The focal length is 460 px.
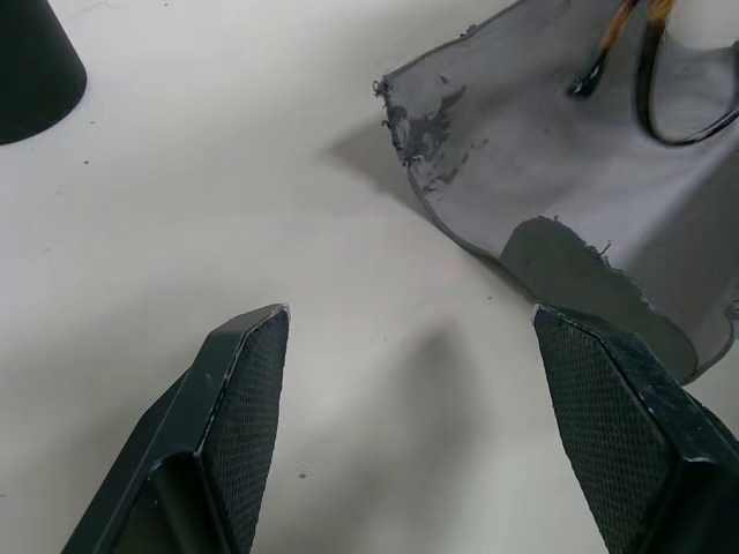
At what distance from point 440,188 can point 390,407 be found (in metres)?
0.078

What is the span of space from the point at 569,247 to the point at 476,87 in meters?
0.070

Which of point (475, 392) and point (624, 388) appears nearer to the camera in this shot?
point (624, 388)

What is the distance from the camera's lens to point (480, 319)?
133 millimetres

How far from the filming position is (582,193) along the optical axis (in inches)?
6.22

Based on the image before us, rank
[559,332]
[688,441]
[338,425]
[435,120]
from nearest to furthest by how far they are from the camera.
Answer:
1. [688,441]
2. [559,332]
3. [338,425]
4. [435,120]

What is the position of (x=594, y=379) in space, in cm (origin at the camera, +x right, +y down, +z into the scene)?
(3.7, 1.7, 7.6)

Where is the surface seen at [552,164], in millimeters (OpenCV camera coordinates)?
(66, -42, 164)

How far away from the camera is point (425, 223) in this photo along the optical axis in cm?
15.2

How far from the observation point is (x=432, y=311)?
0.135m

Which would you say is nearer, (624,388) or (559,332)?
(624,388)

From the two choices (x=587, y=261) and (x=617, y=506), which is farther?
(x=587, y=261)

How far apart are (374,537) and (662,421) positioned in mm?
71

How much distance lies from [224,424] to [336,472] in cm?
5.6

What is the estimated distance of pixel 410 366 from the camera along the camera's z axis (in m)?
0.126

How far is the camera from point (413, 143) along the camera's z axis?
0.496 ft

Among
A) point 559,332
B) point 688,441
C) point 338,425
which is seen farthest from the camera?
point 338,425

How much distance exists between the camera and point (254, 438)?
7.5 centimetres

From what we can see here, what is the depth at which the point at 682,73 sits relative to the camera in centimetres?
18.2

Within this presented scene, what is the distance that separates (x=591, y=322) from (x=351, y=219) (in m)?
0.088

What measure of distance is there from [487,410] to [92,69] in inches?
8.74

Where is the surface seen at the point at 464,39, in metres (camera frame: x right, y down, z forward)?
(0.030, -0.077, 0.146)

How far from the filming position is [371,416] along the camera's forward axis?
4.69 inches
